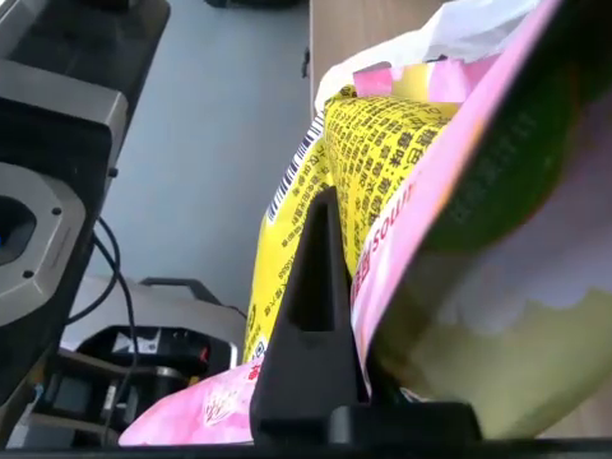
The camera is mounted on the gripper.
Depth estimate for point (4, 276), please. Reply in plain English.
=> The z-distance from the camera to point (4, 276) is 31 cm.
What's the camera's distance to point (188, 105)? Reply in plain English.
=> Point (188, 105) sits 174 cm from the camera.
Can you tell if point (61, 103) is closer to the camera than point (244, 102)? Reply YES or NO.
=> YES.
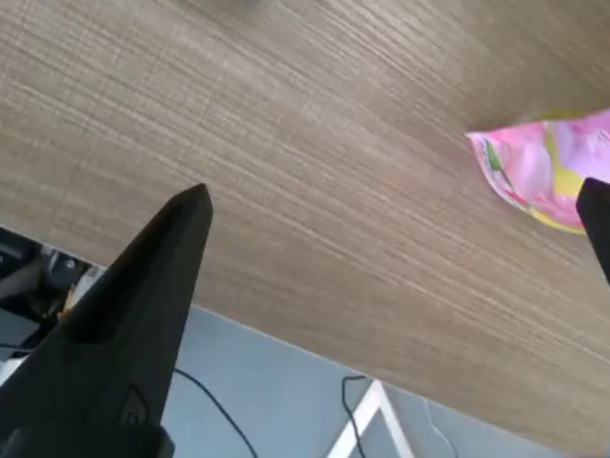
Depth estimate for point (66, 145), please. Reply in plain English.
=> The z-distance from the camera to point (66, 145) is 24 cm.
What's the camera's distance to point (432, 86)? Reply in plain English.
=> Point (432, 86) sits 25 cm from the camera.
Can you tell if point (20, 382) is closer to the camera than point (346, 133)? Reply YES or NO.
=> YES.
